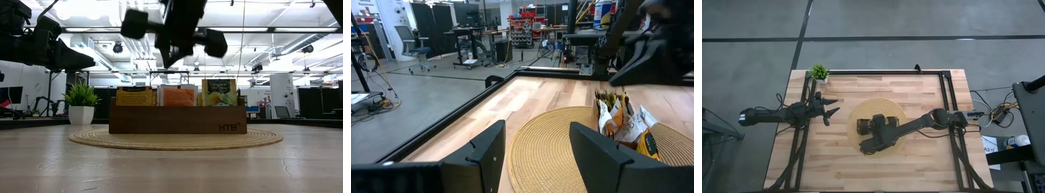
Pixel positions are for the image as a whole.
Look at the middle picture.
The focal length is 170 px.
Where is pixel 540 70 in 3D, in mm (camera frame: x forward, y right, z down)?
(785, 76, -124)

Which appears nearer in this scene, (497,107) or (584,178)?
(584,178)

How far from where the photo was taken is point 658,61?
0.687 feet

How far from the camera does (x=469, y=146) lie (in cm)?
7.1

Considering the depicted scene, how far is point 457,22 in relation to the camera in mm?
3913

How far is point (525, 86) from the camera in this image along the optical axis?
65.1 cm

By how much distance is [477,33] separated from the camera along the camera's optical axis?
3988 millimetres

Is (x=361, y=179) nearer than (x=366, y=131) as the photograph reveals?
Yes

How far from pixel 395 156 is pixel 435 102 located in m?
2.310

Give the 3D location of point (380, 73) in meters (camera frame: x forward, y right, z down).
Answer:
(3.638, -3.050, -0.514)

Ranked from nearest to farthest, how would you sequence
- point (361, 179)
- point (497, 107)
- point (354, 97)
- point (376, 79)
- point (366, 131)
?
1. point (361, 179)
2. point (497, 107)
3. point (366, 131)
4. point (354, 97)
5. point (376, 79)

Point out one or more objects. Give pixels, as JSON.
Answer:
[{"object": "tea sachets", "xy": [621, 120]}]

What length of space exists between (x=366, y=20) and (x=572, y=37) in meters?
4.717

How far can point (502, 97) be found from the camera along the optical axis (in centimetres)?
57.8

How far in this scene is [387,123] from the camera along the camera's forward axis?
1.979 metres

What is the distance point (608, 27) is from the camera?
1.837 feet

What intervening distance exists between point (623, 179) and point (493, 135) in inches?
2.18

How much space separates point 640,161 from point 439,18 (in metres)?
4.811
